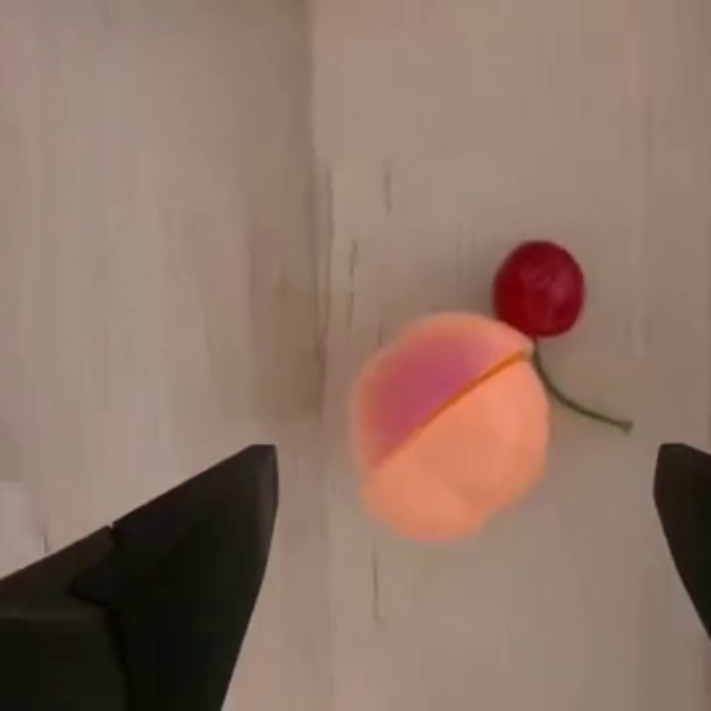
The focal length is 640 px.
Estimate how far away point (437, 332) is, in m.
0.16
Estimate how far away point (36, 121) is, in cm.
18.6
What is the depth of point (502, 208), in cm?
18.4
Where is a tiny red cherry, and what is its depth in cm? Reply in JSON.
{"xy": [542, 293], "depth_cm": 16.6}
